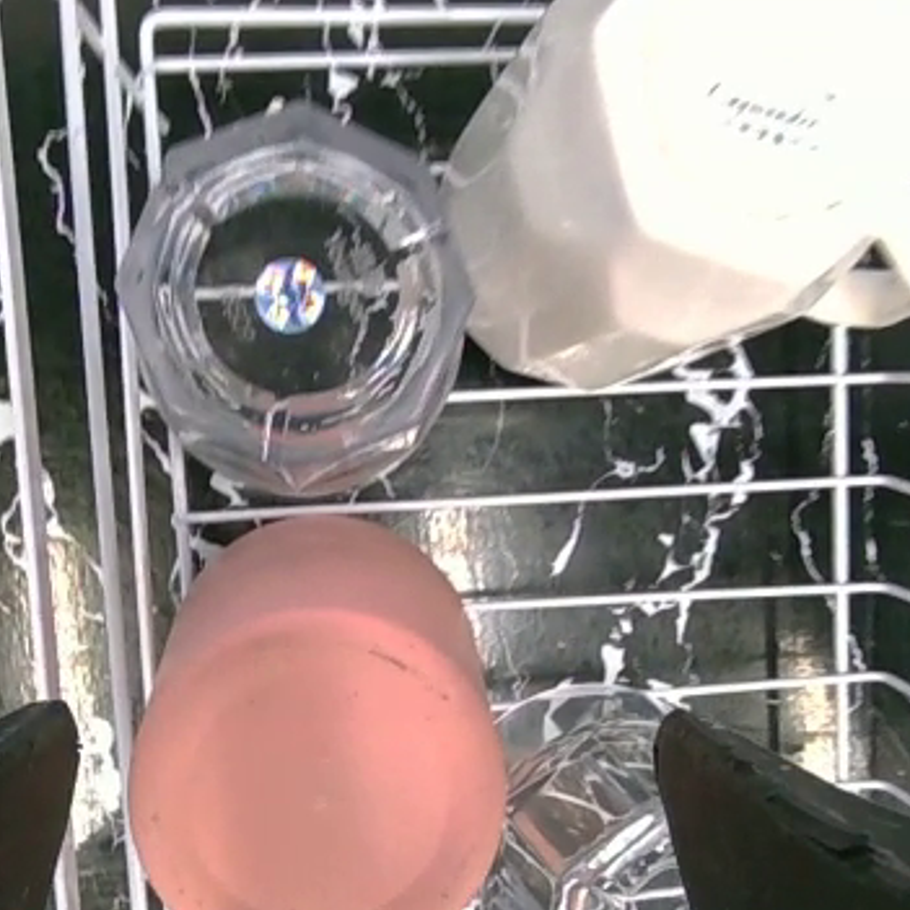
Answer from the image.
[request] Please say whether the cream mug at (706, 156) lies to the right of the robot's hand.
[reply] Yes.
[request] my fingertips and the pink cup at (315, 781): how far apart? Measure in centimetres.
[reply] About 1.5 cm.
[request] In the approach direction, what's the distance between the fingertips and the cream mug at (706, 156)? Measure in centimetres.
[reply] About 8.3 cm.
